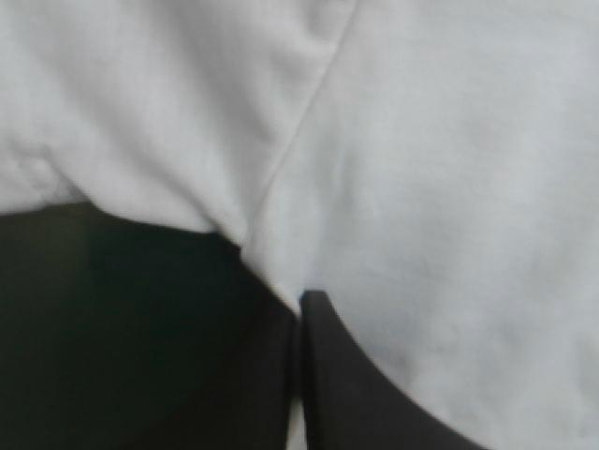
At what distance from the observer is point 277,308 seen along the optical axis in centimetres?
10.3

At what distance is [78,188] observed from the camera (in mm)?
106

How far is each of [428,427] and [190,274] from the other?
0.07 m

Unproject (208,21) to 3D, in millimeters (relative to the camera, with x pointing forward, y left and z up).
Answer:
(96, 18, 37)

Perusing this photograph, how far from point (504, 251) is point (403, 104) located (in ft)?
0.15

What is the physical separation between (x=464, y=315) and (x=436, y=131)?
4.8cm

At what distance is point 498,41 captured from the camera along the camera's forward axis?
10.2 centimetres

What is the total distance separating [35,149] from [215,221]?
4.2 centimetres

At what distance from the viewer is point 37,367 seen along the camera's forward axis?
120mm

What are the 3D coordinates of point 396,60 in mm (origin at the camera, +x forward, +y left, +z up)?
(102, -22, 31)

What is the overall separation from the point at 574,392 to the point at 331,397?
3.66 inches

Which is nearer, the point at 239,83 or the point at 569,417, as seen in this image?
the point at 239,83

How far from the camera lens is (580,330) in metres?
0.12

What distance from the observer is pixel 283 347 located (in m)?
0.09

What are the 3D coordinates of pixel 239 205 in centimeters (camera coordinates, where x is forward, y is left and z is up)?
(10.8, 1.3, -0.1)

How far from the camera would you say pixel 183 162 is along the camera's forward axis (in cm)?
10.4

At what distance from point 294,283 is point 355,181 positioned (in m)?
0.03

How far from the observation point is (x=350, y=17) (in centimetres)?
9.8

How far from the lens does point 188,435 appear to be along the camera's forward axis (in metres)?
0.06
